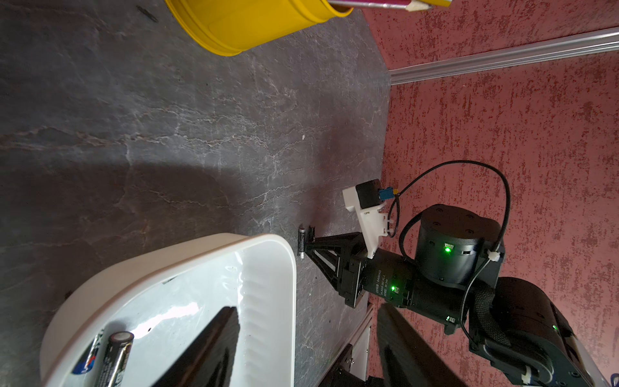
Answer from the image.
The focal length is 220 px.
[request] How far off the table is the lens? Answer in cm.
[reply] 18.1
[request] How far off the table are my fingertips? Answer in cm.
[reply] 13.5
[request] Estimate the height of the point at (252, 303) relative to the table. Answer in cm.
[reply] 1.7
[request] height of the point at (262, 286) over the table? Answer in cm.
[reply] 2.9
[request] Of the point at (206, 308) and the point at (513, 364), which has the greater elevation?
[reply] point at (513, 364)
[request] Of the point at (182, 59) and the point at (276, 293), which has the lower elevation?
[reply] point at (182, 59)
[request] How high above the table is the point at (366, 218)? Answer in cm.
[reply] 9.7
